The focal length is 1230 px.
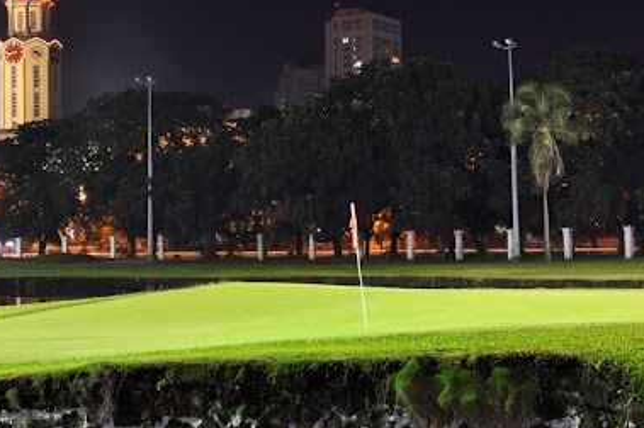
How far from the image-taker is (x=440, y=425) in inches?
447

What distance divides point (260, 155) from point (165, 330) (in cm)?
5575

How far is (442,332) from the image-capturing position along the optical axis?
15.6 meters

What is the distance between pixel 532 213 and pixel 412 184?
876 centimetres

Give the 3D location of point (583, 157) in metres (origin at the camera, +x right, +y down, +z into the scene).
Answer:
(15.09, -3.29, 72.06)

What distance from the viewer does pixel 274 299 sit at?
83.6 feet

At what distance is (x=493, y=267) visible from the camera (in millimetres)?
60198

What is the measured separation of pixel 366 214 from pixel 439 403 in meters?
63.1

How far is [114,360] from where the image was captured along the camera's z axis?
13289 millimetres

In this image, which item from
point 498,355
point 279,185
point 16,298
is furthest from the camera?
point 279,185

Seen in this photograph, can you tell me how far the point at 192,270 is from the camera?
64.4 meters

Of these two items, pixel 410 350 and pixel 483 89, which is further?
pixel 483 89

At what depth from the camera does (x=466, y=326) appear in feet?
54.6

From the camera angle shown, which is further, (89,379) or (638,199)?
(638,199)

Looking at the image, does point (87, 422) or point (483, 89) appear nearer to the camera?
point (87, 422)

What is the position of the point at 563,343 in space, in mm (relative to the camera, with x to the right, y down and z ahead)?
(2444, 1319, 12656)

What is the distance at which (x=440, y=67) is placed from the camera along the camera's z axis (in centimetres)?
7495

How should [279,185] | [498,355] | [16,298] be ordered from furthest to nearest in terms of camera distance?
[279,185] → [16,298] → [498,355]

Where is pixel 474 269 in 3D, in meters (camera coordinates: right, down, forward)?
(7.21, 2.61, 58.69)

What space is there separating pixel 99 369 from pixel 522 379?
4.49m

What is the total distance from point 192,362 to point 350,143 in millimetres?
60961

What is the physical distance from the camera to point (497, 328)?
51.2 feet

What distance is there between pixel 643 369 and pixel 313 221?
6318 centimetres
